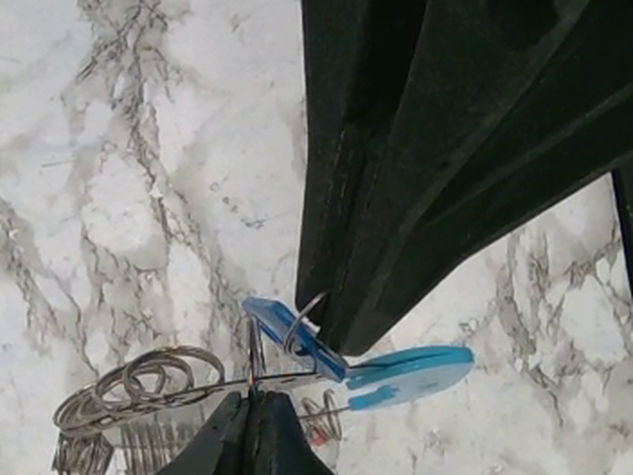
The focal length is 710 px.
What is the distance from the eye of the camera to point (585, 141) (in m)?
0.12

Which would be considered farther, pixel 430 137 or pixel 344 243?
pixel 344 243

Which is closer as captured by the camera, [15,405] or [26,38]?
[15,405]

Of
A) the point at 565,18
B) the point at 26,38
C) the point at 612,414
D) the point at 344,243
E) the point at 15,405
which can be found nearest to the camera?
the point at 565,18

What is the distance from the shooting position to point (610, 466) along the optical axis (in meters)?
0.43

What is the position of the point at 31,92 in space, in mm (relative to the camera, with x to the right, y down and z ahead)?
(-186, -94, 465)

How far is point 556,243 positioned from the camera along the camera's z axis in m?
0.48

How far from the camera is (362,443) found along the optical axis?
414 mm

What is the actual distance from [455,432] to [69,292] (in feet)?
0.82

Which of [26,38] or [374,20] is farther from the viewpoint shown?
[26,38]

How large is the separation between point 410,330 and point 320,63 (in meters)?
0.35

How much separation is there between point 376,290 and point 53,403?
334mm

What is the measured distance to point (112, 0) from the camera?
1.631 feet

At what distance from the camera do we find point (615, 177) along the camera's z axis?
0.50 meters

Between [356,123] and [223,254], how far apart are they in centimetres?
34.6

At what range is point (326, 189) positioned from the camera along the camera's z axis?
4.50 inches

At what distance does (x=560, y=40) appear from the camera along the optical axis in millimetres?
77

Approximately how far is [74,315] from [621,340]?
13.68 inches

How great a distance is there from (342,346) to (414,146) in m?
0.05

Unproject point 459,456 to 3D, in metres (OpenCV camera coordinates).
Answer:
(0.087, 0.133, 0.419)

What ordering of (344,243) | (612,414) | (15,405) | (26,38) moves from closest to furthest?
(344,243) < (15,405) < (612,414) < (26,38)

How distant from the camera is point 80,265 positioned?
429 mm

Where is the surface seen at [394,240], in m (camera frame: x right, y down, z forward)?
(0.012, 0.001, 0.109)
